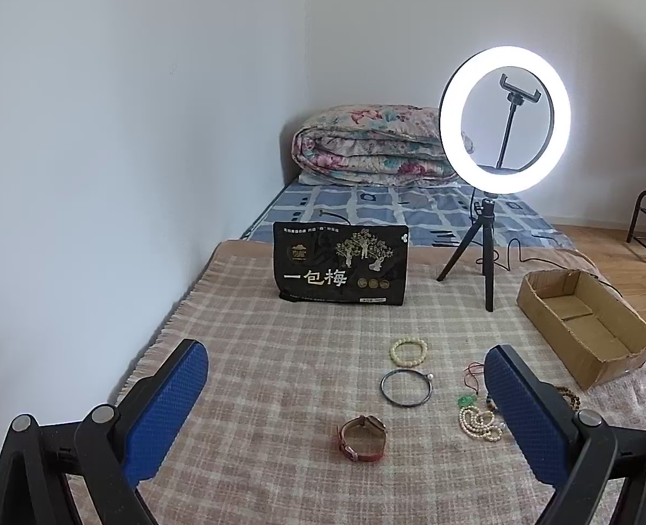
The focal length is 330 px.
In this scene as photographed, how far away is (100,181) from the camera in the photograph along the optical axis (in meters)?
0.39

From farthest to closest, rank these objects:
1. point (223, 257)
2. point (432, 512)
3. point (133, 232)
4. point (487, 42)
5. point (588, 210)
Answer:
point (588, 210) → point (487, 42) → point (223, 257) → point (133, 232) → point (432, 512)

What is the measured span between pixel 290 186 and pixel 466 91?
3.392ft

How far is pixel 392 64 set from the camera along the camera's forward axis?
150.3 cm

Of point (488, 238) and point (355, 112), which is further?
point (355, 112)

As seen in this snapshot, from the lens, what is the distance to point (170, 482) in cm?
29.7

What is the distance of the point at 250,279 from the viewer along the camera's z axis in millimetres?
690

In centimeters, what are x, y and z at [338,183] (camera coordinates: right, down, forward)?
(6.3, -32.6, 136.1)

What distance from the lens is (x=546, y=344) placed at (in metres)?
0.46

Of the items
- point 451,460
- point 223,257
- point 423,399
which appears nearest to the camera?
point 451,460

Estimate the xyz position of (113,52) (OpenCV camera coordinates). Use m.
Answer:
(-0.311, -0.298, 0.343)

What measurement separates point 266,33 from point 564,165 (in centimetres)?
181.5

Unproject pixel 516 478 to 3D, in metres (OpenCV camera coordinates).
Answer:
(0.215, 0.252, 0.275)

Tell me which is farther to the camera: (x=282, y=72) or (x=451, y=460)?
(x=282, y=72)

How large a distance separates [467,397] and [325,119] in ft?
3.77

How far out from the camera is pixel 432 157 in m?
1.27

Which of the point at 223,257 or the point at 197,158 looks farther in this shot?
the point at 223,257

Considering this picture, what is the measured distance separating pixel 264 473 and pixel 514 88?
2.086ft

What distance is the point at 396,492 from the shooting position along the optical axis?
0.29 metres

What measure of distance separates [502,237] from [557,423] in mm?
946

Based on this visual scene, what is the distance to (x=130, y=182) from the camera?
0.45m

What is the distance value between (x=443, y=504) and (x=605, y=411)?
28.2cm

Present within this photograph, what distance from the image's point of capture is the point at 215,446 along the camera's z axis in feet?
1.15
